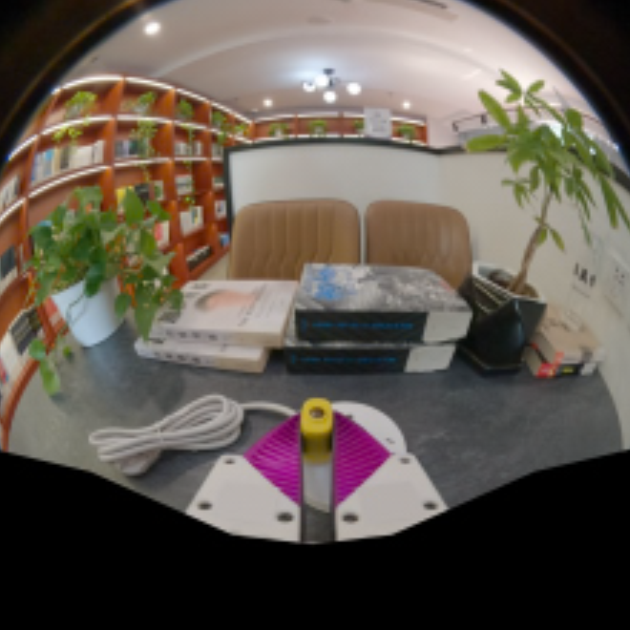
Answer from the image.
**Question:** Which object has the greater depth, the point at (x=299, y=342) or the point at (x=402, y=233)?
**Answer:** The point at (x=402, y=233)

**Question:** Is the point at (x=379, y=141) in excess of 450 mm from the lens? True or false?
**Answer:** True

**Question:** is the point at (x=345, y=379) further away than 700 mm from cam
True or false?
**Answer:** False

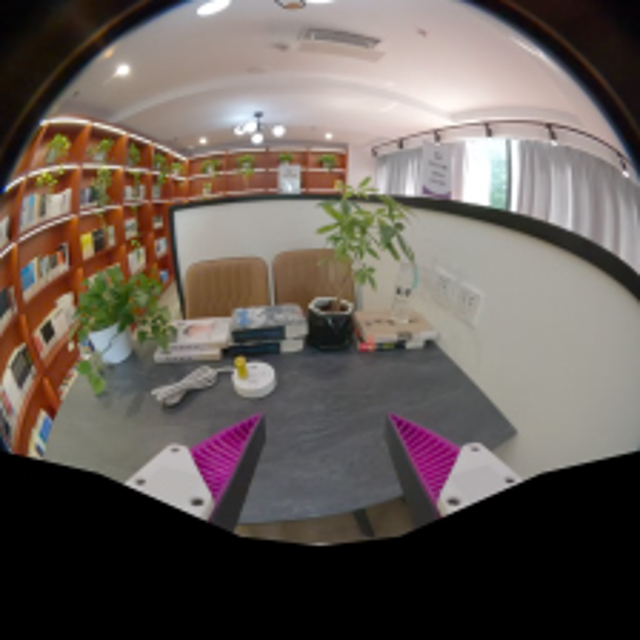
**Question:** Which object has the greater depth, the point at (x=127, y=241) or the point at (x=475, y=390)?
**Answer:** The point at (x=127, y=241)

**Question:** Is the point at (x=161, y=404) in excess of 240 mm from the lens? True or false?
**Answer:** True

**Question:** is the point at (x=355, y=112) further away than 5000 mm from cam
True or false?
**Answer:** False

